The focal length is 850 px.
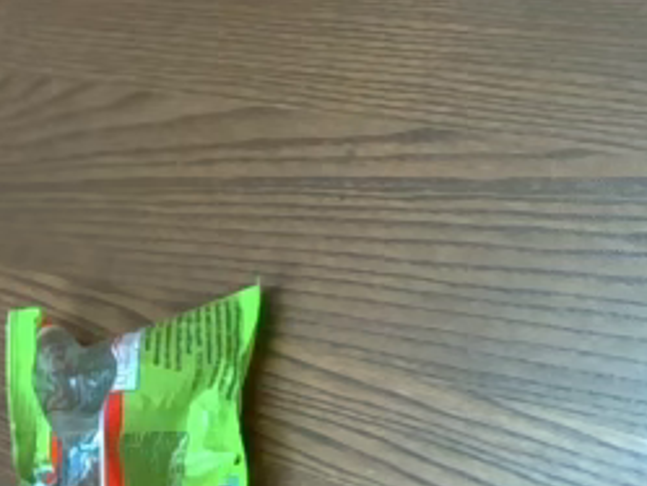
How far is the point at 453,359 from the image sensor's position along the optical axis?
1.267ft

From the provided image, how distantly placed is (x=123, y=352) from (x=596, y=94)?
0.25m

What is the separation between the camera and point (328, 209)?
0.43 meters

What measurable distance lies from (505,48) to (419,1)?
5.6 cm

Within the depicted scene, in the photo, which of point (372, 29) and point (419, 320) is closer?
point (419, 320)

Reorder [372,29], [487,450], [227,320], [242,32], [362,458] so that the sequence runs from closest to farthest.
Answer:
[487,450]
[362,458]
[227,320]
[372,29]
[242,32]

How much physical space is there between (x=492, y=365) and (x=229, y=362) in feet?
0.42

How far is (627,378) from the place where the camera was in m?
0.35

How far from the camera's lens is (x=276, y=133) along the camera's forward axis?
1.514 feet

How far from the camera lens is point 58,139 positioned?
1.739 feet

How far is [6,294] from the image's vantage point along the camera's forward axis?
517 mm

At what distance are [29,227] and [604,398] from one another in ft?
1.15

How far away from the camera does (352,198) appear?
0.43 m

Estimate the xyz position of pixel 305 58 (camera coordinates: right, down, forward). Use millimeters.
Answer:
(-9, -99, 465)

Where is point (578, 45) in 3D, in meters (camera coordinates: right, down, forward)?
(0.121, -0.094, 0.399)

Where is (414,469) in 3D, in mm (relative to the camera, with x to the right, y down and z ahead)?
(42, 104, 381)

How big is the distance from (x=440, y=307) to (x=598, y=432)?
92 mm

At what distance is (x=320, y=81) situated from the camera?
0.46 metres

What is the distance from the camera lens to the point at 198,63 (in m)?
0.50

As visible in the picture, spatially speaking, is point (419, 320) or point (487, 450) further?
point (419, 320)

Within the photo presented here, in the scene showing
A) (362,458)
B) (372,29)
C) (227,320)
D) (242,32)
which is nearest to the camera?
(362,458)

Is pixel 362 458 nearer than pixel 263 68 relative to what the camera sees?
Yes

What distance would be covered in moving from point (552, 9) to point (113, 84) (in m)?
0.26
